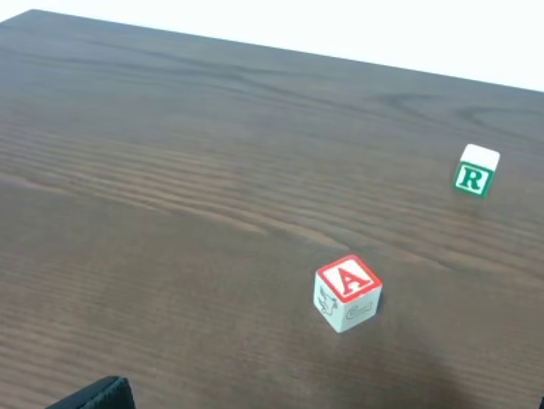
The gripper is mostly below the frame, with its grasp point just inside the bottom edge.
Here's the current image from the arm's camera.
How far in front of the end effector tip, along its axis, is the block located at (349, 284)? Reply in plain English. The block located at (349, 284): 15.4 centimeters.
How far is the block located at (349, 284) displaced sideways from the gripper fingers? Reply in plain English. Close to 1.0 centimeters right.
